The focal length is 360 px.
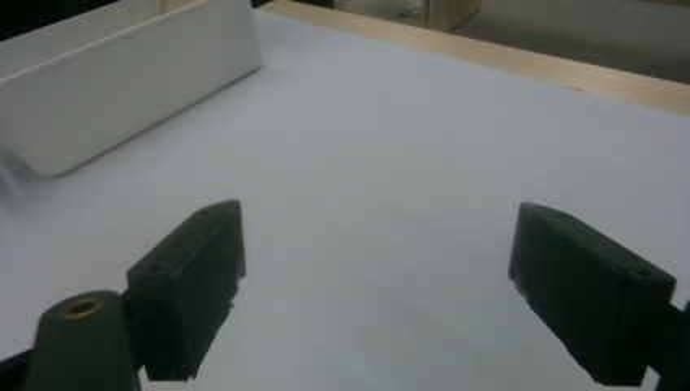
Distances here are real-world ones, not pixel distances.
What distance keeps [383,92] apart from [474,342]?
0.850 feet

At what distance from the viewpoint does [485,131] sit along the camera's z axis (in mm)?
305

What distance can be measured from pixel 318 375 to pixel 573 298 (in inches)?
5.92

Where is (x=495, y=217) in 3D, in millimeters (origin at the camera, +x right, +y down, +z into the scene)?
(104, 15, 243)

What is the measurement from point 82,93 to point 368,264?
0.295 m

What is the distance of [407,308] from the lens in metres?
0.208

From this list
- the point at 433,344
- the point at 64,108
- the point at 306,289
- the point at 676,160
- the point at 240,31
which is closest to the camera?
the point at 433,344

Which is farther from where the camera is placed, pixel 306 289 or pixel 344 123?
pixel 344 123

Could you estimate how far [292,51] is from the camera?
17.91 inches

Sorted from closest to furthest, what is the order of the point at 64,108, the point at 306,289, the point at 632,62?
the point at 306,289
the point at 64,108
the point at 632,62

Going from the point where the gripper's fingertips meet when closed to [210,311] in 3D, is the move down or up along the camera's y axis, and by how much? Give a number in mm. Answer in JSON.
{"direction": "down", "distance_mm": 19}

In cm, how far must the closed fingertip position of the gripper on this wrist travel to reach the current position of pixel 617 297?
6.5

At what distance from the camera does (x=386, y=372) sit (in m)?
0.186

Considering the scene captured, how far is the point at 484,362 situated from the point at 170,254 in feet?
0.568

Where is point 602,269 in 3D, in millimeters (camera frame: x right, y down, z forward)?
(49, 14, 67)

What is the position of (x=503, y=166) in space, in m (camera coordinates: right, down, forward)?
(0.123, -0.022, 0.274)

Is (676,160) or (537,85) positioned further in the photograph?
(537,85)

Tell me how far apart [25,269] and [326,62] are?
345mm

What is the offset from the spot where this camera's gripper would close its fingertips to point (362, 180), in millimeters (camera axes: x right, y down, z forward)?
(5, -19, 172)

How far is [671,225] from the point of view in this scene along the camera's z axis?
22.0cm

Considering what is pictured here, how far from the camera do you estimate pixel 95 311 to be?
0.060 metres

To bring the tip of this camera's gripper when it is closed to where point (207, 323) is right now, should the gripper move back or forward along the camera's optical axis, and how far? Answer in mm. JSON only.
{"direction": "back", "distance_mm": 38}

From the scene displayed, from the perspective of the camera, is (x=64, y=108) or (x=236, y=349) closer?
(x=236, y=349)

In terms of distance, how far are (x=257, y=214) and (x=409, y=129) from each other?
15.3cm

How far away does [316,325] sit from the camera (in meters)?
0.208

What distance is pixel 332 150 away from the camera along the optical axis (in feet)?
1.026

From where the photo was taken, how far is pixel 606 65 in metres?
1.543
